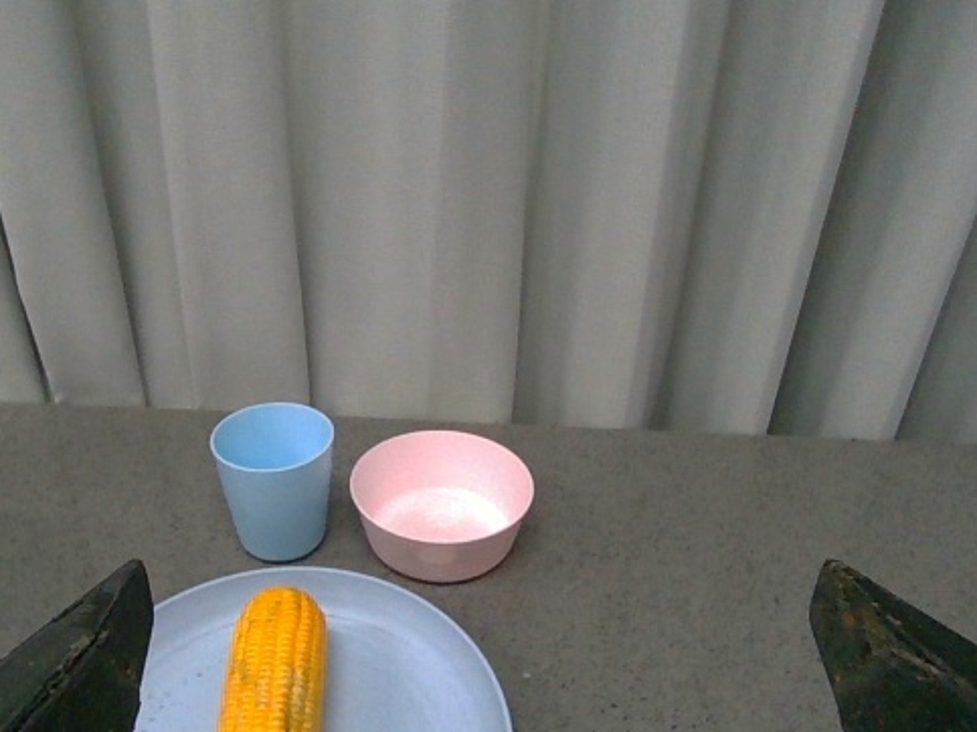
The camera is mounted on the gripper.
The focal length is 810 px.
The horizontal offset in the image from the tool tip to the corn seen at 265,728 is 0.068 m to the left.
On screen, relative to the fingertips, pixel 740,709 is lower.
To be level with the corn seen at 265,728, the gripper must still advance 0.160 m.
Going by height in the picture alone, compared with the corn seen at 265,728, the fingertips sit higher.
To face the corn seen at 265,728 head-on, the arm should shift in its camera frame down.
